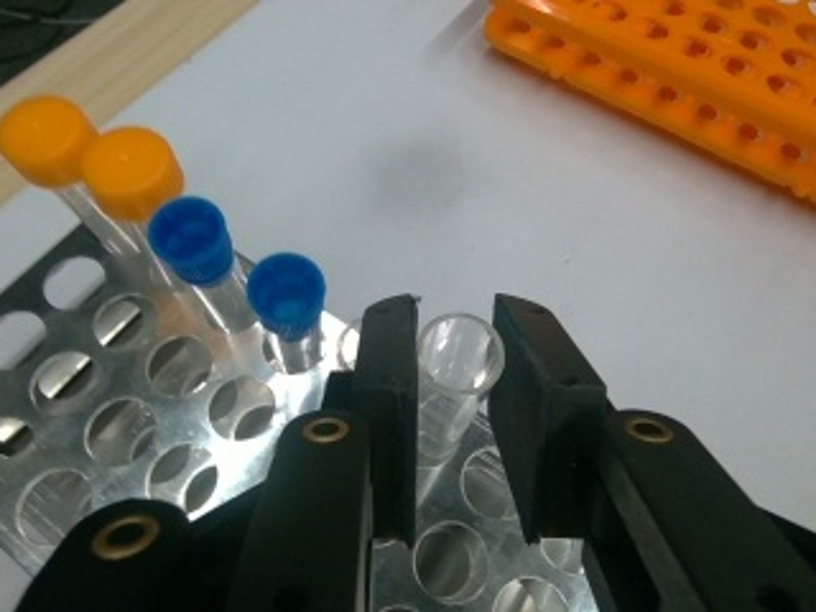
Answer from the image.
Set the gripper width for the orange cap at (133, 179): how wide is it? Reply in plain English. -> A grasp on the orange cap at (133, 179) requires a jaw opening of about 0.020 meters.
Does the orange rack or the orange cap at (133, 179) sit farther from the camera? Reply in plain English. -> Of the orange rack and the orange cap at (133, 179), the more distant from the viewpoint is the orange rack.
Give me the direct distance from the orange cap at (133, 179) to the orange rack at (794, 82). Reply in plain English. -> Measured in 3D, the distance from the orange cap at (133, 179) to the orange rack at (794, 82) is 0.287 meters.
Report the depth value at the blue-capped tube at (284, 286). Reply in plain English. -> Seen from the camera, the blue-capped tube at (284, 286) lies at a depth of 0.118 meters.
